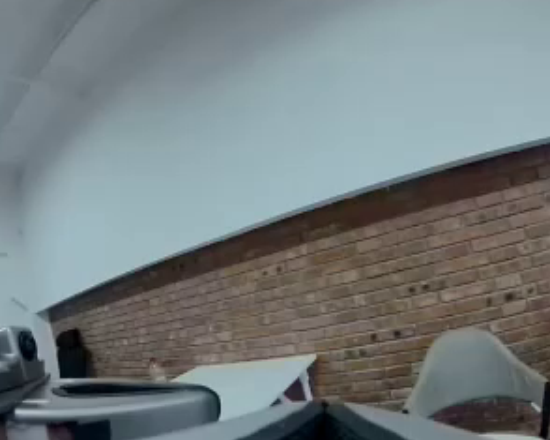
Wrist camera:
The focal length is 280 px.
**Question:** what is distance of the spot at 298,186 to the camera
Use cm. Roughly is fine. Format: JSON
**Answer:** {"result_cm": 123}

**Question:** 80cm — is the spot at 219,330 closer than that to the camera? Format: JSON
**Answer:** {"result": false}

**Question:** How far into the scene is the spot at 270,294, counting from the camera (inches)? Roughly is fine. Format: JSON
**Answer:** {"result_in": 55}

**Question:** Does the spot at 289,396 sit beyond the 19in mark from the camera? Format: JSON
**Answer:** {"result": true}

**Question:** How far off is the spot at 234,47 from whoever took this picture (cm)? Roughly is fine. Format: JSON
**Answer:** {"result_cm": 148}

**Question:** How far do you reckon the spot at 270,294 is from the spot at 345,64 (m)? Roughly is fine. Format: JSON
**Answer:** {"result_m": 1.15}

